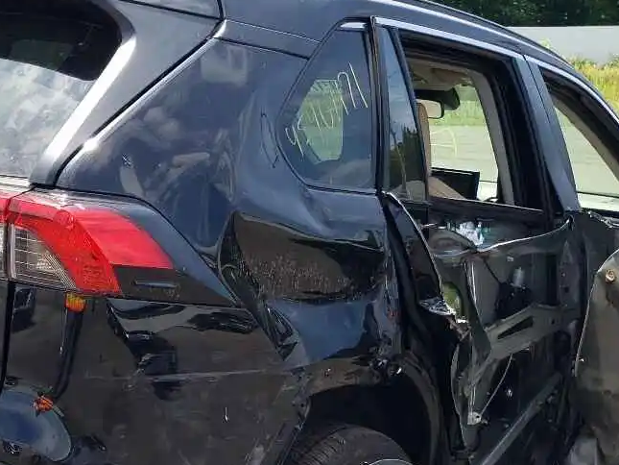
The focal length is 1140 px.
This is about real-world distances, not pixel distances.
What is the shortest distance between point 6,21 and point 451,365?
4.79 ft

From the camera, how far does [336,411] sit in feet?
9.39

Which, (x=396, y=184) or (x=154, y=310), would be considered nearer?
(x=154, y=310)

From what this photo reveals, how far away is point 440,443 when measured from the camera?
321cm

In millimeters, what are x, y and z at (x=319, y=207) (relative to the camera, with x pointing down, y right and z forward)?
(-57, 20, 2734)

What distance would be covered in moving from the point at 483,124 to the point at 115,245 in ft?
6.29

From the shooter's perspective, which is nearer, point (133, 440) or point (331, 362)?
point (133, 440)

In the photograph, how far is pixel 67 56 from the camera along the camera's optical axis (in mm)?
2499

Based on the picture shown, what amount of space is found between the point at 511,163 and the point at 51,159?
1.96m

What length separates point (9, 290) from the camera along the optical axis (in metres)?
2.17

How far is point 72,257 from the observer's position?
7.09 feet

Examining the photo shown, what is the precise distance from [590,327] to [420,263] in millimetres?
995

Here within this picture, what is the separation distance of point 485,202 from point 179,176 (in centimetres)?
144

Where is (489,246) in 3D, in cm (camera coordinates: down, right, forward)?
(5, 52, 344)

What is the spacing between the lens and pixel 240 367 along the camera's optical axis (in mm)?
2433

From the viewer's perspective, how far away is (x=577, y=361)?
12.5 ft

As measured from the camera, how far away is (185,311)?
232 centimetres

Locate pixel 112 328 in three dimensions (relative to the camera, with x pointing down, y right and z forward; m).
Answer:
(0.19, -0.38, 2.21)

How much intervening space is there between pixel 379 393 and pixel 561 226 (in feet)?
3.68

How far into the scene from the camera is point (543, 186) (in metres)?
3.83

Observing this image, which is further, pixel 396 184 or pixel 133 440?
pixel 396 184
